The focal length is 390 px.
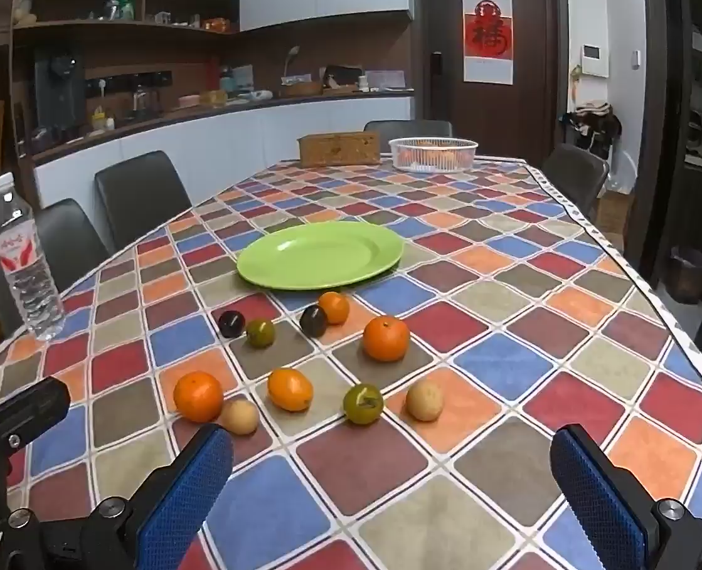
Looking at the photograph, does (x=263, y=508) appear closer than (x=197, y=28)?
Yes

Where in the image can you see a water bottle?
[24,268]

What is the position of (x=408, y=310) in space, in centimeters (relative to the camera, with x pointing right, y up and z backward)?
(5.8, -2.6, -39.1)

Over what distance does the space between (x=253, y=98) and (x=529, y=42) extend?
1.82 metres

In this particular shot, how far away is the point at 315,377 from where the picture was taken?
30.9 centimetres

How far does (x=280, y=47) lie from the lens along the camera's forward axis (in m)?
2.17

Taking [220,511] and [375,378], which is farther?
[375,378]

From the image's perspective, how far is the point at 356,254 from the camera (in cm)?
51.8

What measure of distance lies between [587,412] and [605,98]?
2.50 metres

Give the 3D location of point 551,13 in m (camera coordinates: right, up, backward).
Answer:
(1.225, 1.807, -1.800)

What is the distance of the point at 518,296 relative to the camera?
400 millimetres

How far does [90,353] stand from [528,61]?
8.905 ft

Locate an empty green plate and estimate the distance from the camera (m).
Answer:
[321,253], 0.527 m

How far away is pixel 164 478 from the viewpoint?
78mm

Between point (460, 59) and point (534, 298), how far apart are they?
237.3cm

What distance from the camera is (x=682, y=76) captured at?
1.17 metres

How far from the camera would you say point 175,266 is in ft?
1.84

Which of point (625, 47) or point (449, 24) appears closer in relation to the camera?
point (625, 47)

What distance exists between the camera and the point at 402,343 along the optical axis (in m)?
0.31
